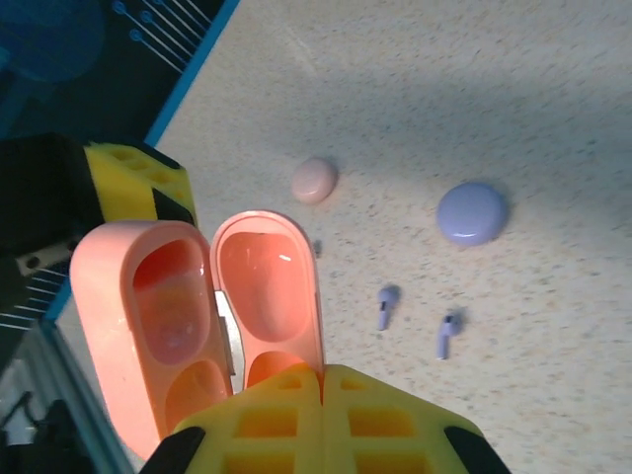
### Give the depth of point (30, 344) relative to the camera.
Its depth is about 65.5 cm.

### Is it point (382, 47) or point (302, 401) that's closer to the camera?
Point (302, 401).

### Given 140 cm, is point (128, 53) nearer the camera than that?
Yes

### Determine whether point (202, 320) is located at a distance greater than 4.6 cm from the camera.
Yes

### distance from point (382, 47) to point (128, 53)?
I get 46.4 cm.

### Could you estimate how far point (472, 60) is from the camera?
Approximately 35.1 cm.

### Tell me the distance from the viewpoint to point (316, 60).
48.4 cm.

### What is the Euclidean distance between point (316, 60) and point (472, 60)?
Around 20.5 cm.

